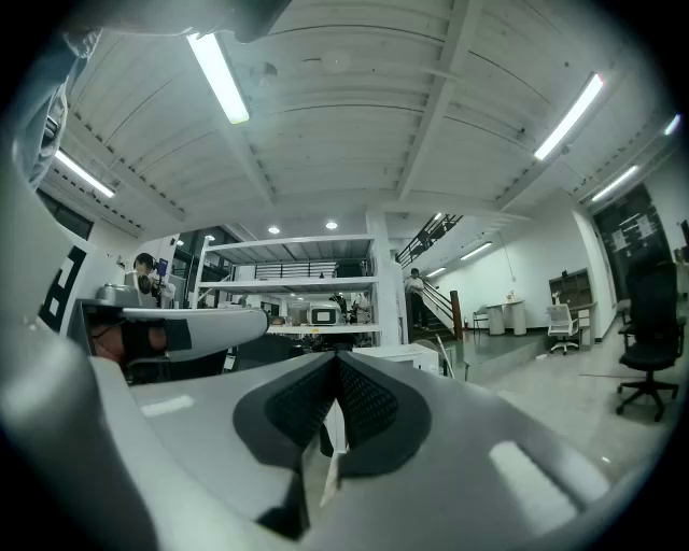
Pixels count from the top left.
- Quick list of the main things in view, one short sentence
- I can see gripper jaws, white shelving, office chairs, a staircase with a railing, a table, ceiling lights and a couple of people.
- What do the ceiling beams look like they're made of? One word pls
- Metal
- Tell me the distance from the viewpoint to pixel 253,198. Report lengths in feet.
- ~7.3 feet
- Which is farther out, pixel 379,193 or pixel 319,286?
- pixel 379,193
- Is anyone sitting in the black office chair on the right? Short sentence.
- No, the black office chair is empty.
- Work out how far the spot at 324,315 is from the camera's viewpoint. Report lengths in feet.
- ~4.9 feet
